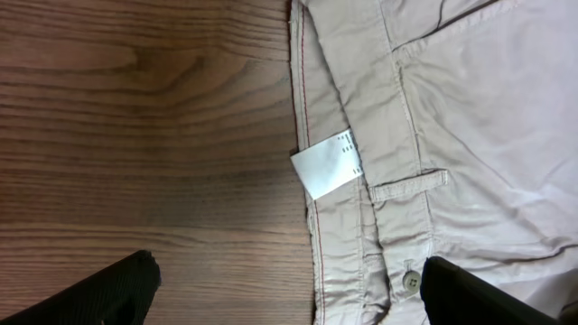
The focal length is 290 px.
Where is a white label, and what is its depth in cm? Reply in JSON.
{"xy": [327, 164], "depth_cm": 21.2}
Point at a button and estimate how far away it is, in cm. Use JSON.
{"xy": [411, 282], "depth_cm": 25.9}
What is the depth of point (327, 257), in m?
0.240
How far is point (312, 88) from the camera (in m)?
0.192
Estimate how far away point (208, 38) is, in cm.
17.6
